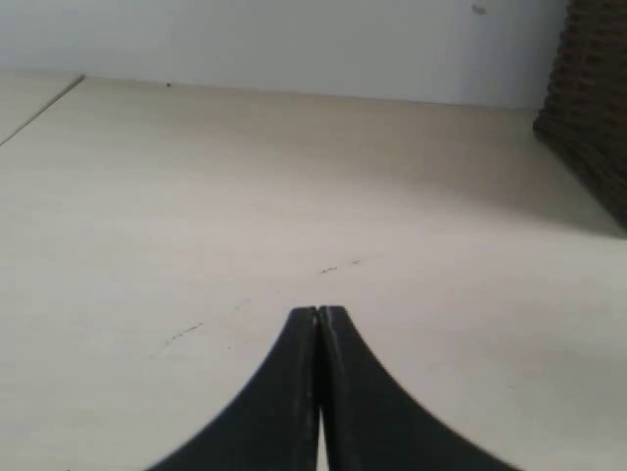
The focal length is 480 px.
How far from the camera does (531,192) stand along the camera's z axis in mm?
490

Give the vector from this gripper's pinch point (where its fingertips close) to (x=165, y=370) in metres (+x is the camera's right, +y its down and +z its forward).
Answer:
(-0.093, 0.065, 0.182)

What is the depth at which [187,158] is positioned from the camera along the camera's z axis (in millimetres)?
509

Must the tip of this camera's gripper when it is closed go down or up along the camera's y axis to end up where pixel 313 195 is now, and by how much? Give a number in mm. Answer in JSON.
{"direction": "up", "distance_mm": 49}

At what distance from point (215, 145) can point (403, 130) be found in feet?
0.744

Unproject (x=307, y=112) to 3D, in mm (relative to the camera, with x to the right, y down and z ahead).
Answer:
(-6, -130, 619)

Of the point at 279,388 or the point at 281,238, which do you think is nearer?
the point at 279,388

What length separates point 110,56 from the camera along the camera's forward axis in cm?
65.5

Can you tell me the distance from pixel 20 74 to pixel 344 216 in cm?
51.7

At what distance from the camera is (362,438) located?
2.56 inches

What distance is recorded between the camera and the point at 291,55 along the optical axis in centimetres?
63.5

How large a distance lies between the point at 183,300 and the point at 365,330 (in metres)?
0.132

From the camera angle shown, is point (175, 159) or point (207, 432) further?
point (175, 159)

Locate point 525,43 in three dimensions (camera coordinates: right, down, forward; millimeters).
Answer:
(265, -211, 604)

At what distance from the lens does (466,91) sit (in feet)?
2.117

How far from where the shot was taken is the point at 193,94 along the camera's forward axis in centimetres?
64.2

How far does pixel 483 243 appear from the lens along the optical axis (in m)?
0.420

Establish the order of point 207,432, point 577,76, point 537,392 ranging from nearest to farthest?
point 207,432 < point 537,392 < point 577,76

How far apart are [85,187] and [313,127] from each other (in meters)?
0.263

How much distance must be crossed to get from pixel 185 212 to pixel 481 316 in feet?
0.858

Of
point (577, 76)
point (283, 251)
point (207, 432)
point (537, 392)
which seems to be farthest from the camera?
point (577, 76)

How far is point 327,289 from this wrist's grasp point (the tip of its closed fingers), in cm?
24.7

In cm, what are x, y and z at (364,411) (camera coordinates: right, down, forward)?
(0.8, 3.0, 7.2)

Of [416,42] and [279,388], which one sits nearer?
[279,388]

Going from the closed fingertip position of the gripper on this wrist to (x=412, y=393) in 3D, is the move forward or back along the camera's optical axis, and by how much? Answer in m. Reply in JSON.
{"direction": "forward", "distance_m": 0.178}

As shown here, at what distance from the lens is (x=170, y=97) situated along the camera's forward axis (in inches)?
24.79

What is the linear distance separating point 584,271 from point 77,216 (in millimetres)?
427
